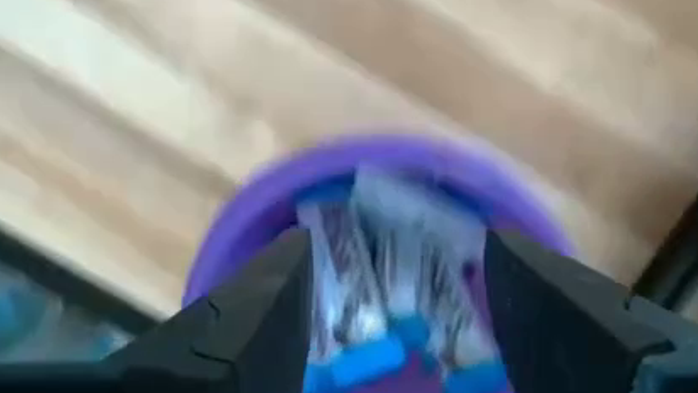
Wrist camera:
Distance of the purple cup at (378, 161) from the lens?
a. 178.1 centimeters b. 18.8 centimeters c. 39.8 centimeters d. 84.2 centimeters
b. 18.8 centimeters
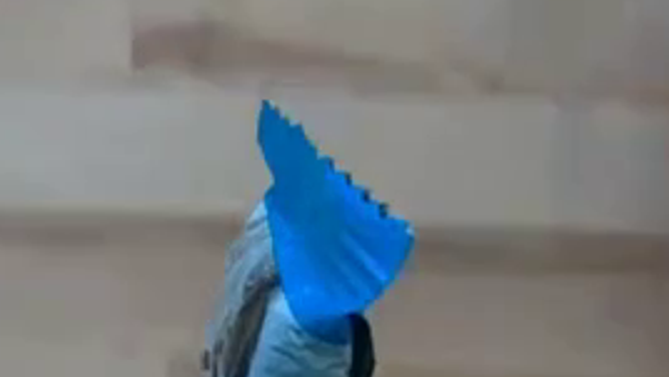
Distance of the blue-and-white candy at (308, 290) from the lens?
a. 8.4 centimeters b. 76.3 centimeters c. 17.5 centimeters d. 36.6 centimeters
a. 8.4 centimeters
